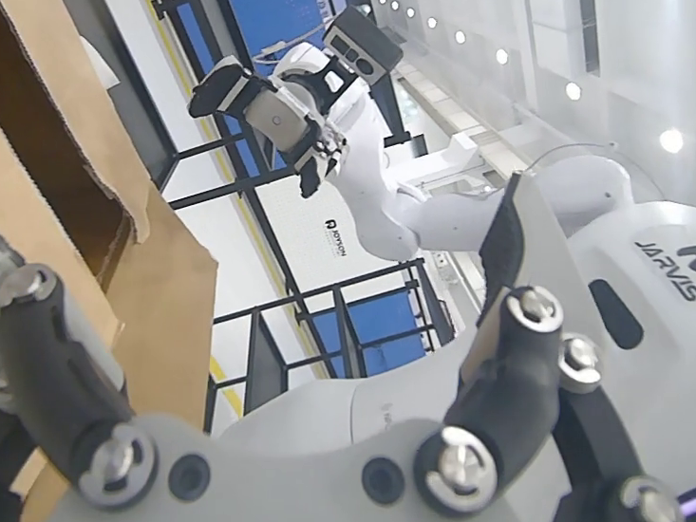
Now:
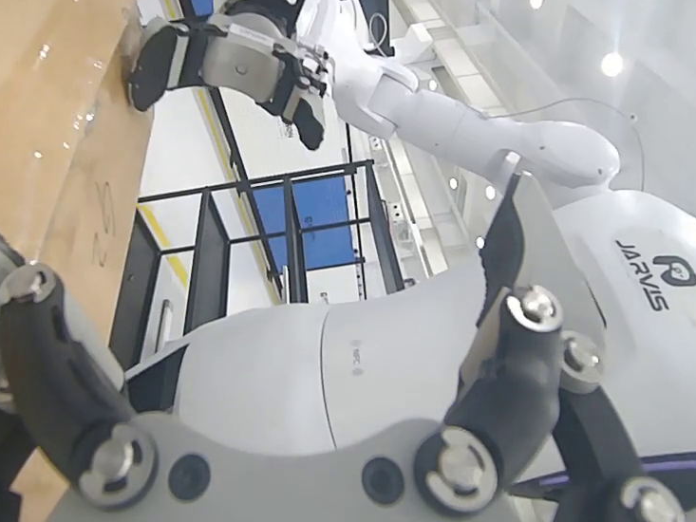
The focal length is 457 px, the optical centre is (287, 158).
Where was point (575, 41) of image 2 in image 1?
[625, 123]
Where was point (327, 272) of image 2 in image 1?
hidden
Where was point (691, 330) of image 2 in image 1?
out of view
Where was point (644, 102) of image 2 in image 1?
out of view
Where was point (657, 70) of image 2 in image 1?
out of view
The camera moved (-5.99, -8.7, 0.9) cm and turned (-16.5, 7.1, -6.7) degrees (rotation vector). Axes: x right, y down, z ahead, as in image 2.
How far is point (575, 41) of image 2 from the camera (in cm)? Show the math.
Match in image 1: (625, 123)
Lens distortion: too large to triangulate
Depth: about 491.8 cm
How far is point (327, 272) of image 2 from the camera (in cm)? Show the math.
Match in image 1: hidden, so can't triangulate
Depth: about 358.7 cm
